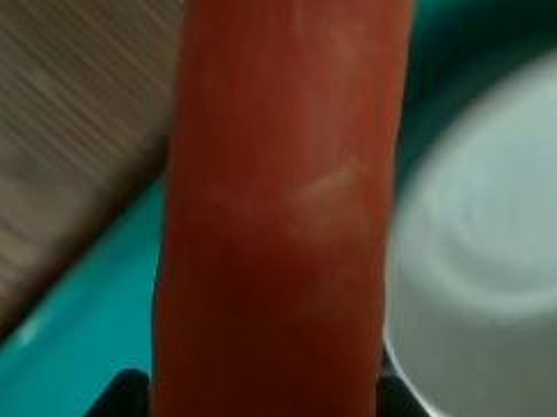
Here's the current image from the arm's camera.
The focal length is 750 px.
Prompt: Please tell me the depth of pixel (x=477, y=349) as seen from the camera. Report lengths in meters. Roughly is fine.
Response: The camera is 0.24 meters from pixel (x=477, y=349).

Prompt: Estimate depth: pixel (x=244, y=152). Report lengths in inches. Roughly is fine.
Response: Around 3 inches.

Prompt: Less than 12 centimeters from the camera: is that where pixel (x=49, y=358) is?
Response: No.

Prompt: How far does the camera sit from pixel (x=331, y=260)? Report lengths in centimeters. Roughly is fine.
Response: Roughly 7 centimeters.

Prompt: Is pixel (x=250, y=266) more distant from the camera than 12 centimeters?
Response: No.

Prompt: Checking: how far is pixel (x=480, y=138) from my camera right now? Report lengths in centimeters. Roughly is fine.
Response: Approximately 22 centimeters.

